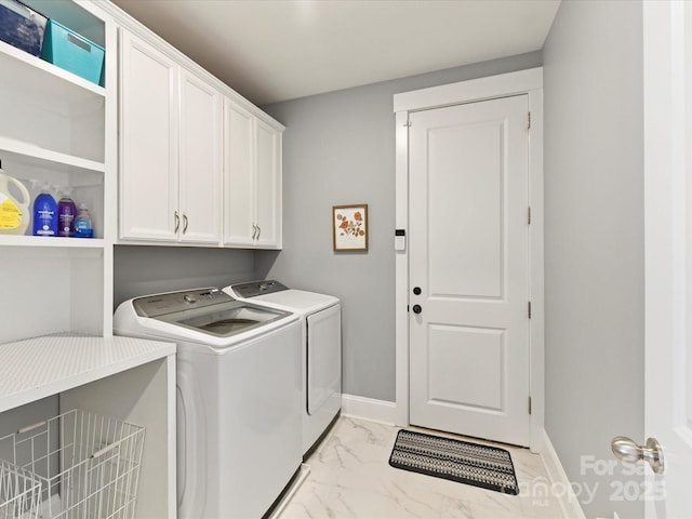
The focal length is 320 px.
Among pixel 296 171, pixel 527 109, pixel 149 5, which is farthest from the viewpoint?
pixel 296 171

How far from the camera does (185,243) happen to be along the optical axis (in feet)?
5.92

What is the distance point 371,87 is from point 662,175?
2.31 metres

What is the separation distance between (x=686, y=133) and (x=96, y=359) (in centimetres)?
169

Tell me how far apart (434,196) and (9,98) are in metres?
2.29

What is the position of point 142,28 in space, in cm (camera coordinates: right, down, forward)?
(-96, -109, 150)

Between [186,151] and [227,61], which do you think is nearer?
[186,151]

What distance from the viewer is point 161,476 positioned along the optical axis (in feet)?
4.25

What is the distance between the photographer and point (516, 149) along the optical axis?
7.02 ft

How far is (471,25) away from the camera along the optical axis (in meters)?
1.87

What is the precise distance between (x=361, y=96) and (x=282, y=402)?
227 cm

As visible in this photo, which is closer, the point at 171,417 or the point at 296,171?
the point at 171,417

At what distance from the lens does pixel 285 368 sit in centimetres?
170

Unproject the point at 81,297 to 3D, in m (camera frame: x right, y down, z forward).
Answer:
(-1.24, 0.18, 1.50)

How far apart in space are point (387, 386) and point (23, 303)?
86.3 inches

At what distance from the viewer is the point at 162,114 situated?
1.64 m

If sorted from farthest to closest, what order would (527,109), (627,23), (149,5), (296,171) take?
(296,171) > (527,109) > (149,5) > (627,23)

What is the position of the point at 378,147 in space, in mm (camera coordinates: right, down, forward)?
(256, -870, 2480)

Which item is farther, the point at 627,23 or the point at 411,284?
the point at 411,284

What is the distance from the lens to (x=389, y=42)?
2020 mm

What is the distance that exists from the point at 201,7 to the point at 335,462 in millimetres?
2724

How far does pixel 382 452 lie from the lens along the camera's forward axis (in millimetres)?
2100

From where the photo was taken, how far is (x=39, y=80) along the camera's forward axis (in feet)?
4.26
